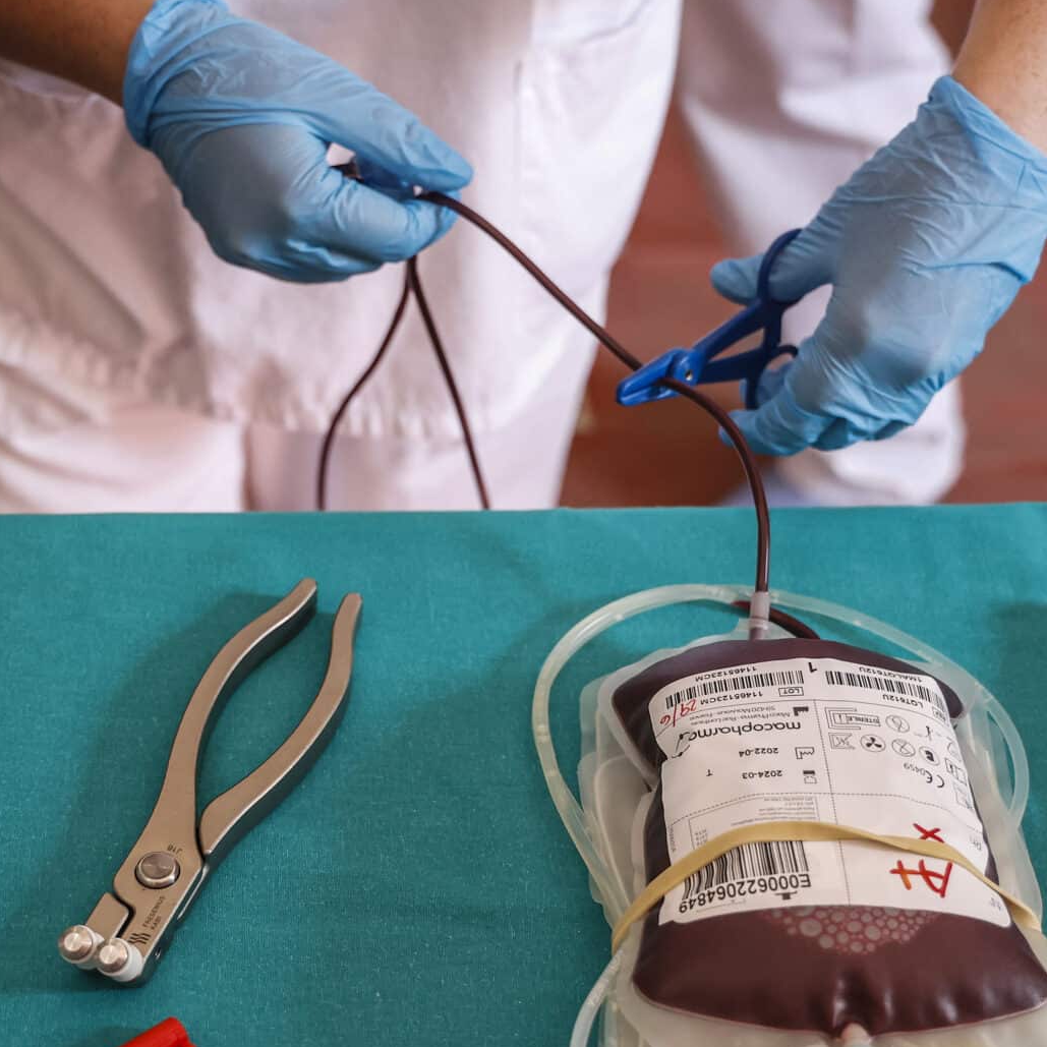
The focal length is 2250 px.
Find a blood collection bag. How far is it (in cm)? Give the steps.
Location: (815, 890)
Endpoints: (678, 653), (948, 1024)
Span in the image = sqrt((948 - 678)^2 + (1024 - 653)^2) = 459 px
True span ≈ 13.2 cm
Distance = focal length * true span / span in the image = 2250 * 13.2 / 459 = 64.7 cm
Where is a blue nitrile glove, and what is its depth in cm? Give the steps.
Location: (903, 274)
Endpoints: (769, 453), (1010, 128)
Span in the image = sqrt((1010 - 769)^2 + (453 - 128)^2) = 405 px
True span ≈ 14.7 cm
Distance = focal length * true span / span in the image = 2250 * 14.7 / 405 = 81.7 cm
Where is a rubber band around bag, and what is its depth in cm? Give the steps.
Location: (805, 834)
Endpoints: (625, 909), (1026, 905)
Span in the image = sqrt((1026 - 625)^2 + (909 - 905)^2) = 401 px
True span ≈ 11.5 cm
Distance = focal length * true span / span in the image = 2250 * 11.5 / 401 = 64.5 cm
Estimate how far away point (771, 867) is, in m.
0.642
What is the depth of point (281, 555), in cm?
77.9
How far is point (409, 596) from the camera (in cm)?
77.2
